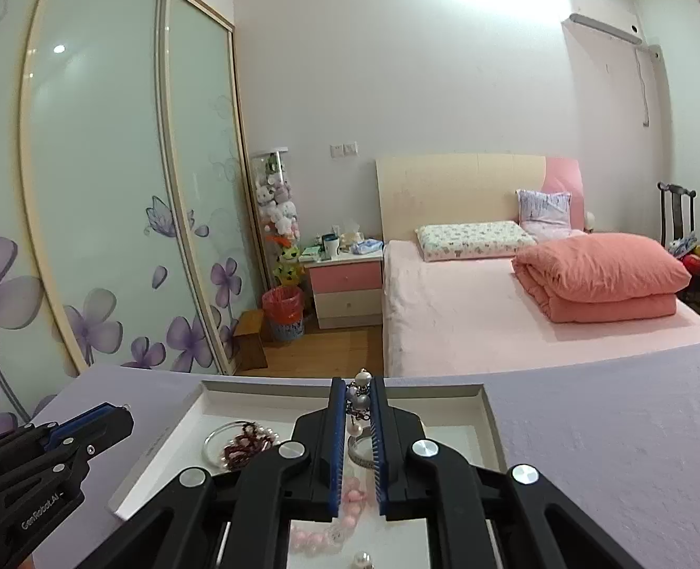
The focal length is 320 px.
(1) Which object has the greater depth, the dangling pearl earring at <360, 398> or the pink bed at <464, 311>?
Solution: the pink bed
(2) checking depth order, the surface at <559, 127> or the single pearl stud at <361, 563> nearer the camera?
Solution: the single pearl stud at <361, 563>
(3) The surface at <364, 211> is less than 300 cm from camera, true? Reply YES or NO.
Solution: YES
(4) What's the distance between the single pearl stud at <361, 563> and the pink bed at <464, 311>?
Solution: approx. 108 cm
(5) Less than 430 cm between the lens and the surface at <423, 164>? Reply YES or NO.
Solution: YES
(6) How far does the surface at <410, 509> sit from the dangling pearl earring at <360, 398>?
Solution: approx. 6 cm
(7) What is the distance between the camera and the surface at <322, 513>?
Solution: approx. 6 cm
